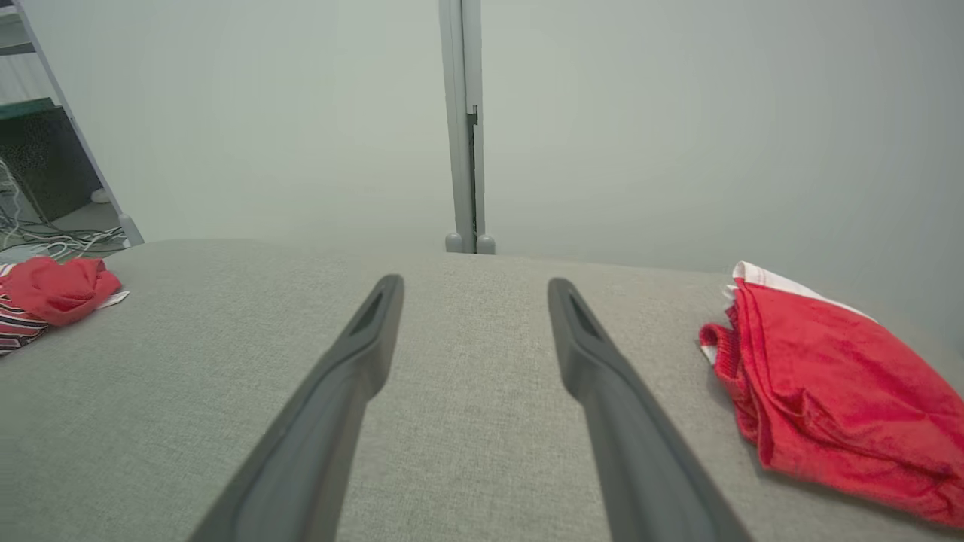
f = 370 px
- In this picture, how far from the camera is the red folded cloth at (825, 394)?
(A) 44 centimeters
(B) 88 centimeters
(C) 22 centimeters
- (C) 22 centimeters
